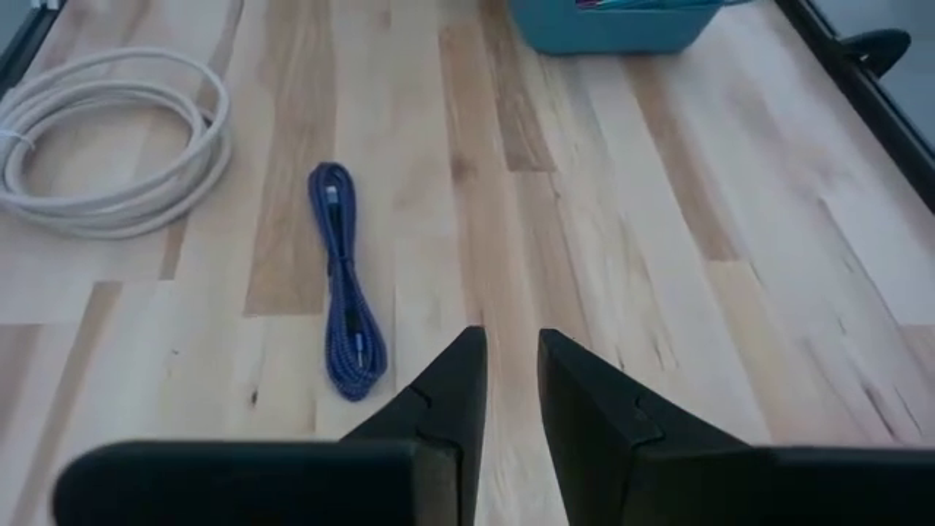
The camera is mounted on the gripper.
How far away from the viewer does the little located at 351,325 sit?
Looks like 27.2 cm.
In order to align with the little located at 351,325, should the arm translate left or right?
My answer: left.
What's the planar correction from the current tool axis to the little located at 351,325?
The gripper should go 7.8 cm left and 7.0 cm down.
